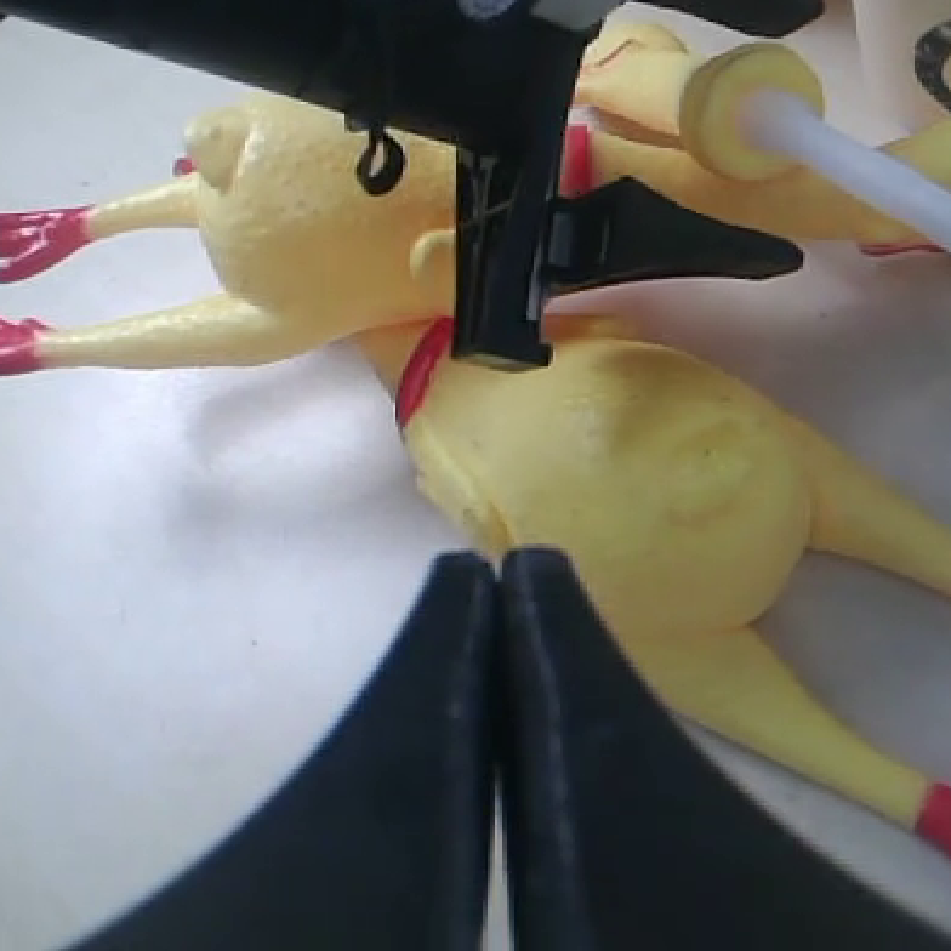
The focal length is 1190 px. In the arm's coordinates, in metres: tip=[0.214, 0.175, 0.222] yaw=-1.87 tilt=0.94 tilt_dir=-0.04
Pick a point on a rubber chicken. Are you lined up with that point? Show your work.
Rubber chicken: pixel (682, 491)
Going straight down, the gripper lands at: (771, 892)
Gap right in the image ≈ -0.004 m
Gap up in the image ≈ 0.084 m
Image right, in the arm's axes = (cos(yaw), sin(yaw)) = (cos(-1.87), sin(-1.87)) = (-0.295, -0.956)
Image up, in the arm's axes = (-sin(yaw), cos(yaw)) = (0.956, -0.295)
Move = gap right · image right + gap up · image up = -0.004 · (-0.295, -0.956) + 0.084 · (0.956, -0.295) = (0.081, -0.021) m
Goal = tip + move = (0.214, 0.175) + (0.081, -0.021) = (0.295, 0.154) m
Length of the move = √(0.081² + (-0.021)²) = 0.084 m
Lined up (within 0.02 m)? 0.084 ≥ 0.02, so no
